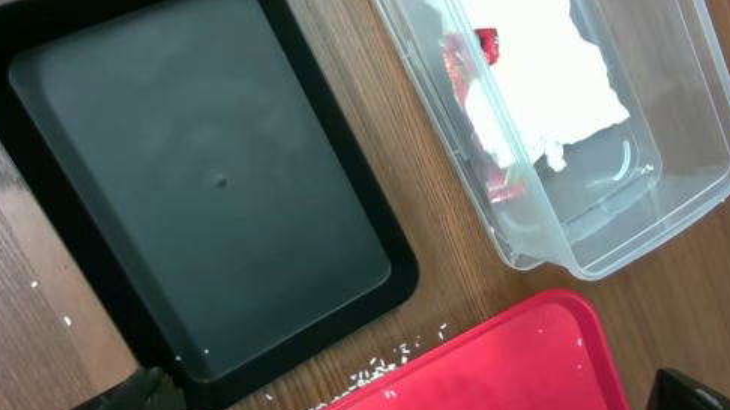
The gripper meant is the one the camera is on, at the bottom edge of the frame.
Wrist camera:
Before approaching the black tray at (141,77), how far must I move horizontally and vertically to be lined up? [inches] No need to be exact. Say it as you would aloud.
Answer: seven inches to the left, then one inch up
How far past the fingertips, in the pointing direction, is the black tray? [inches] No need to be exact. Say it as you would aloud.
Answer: ten inches
